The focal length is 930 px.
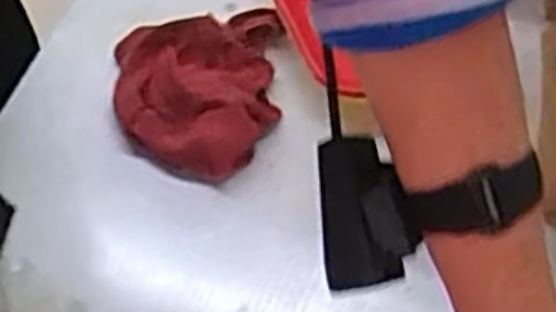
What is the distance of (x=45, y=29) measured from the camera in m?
0.77

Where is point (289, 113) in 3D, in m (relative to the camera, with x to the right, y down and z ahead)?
(0.009, -0.033, 0.723)

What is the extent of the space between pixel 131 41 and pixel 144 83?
0.148ft

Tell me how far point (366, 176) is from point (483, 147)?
0.07 metres

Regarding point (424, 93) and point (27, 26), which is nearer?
point (424, 93)

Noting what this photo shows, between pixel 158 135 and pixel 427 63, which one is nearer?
pixel 427 63

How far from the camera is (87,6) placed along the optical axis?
2.795ft

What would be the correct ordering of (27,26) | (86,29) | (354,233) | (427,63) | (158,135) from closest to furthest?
(427,63), (354,233), (158,135), (27,26), (86,29)

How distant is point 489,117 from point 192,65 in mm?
364

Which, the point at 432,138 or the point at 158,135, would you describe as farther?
the point at 158,135

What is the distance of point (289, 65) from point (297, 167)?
0.269 ft

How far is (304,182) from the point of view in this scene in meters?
0.70

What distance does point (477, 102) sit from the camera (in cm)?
37.4

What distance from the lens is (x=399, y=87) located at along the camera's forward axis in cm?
38.9

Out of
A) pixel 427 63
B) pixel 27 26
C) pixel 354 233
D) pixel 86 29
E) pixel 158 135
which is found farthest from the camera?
pixel 86 29

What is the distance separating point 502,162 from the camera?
1.272 ft

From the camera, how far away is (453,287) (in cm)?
40.5

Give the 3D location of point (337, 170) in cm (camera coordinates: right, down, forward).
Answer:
(2.7, 0.6, 42.2)

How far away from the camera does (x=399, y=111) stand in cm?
39.3

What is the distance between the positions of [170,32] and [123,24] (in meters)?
0.15

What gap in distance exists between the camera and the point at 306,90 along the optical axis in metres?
0.72

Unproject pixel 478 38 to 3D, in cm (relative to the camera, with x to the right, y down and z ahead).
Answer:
(7.9, -4.6, 36.1)

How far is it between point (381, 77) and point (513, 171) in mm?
68
